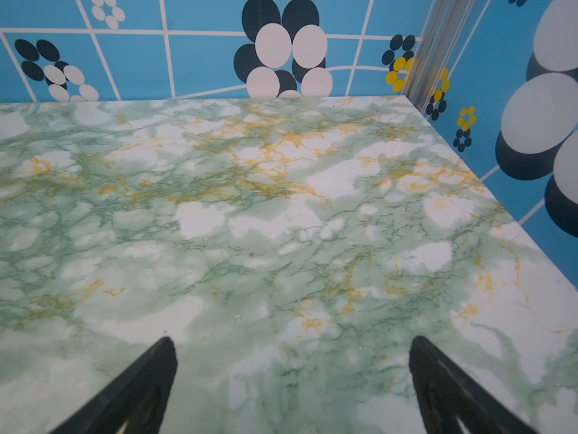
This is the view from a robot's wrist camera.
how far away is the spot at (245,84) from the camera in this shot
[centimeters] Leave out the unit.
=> 37.4
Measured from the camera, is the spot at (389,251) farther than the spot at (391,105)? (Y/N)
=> N
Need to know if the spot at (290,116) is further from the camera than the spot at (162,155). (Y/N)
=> Y
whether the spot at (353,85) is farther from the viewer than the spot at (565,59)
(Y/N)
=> Y
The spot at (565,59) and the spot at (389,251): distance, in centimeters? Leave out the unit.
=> 25.5
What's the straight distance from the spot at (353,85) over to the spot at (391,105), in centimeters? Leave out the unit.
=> 7.4
